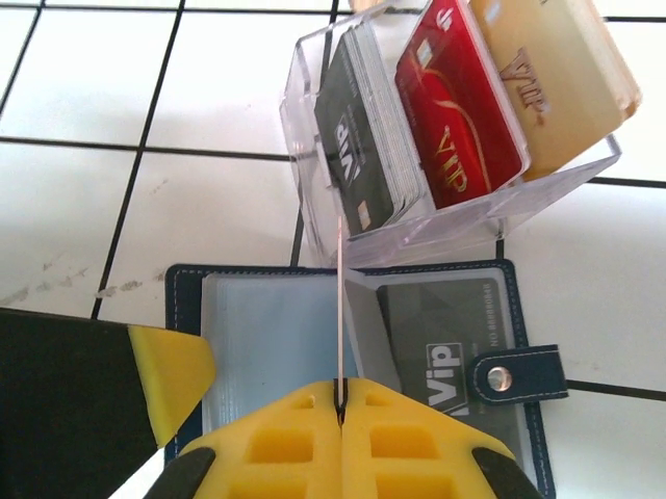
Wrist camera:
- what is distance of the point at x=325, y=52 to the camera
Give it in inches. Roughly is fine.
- approx. 9 inches
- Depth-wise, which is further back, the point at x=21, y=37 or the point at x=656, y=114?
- the point at x=21, y=37
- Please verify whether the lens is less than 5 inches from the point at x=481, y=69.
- nope
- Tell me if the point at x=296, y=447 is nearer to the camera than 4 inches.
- yep
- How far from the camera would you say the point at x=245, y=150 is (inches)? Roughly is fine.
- approx. 9 inches
